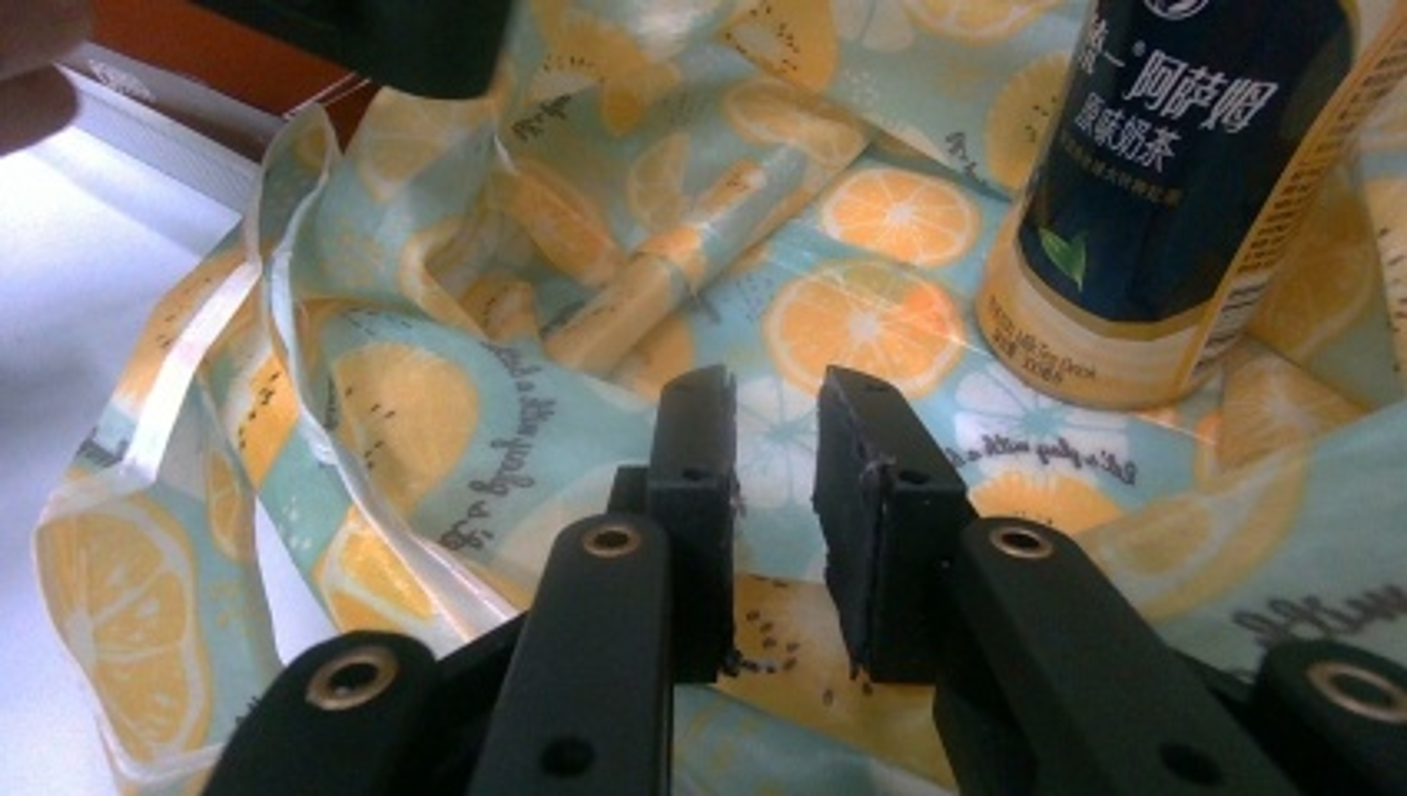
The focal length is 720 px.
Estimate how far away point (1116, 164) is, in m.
0.138
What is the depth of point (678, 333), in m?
0.205
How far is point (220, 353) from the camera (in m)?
0.135
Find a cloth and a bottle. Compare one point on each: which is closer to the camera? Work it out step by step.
Cloth: pixel (416, 412), depth ≈ 11.3 cm
Bottle: pixel (1163, 184), depth ≈ 13.4 cm
Comparison: 11.3 < 13.4
Answer: cloth
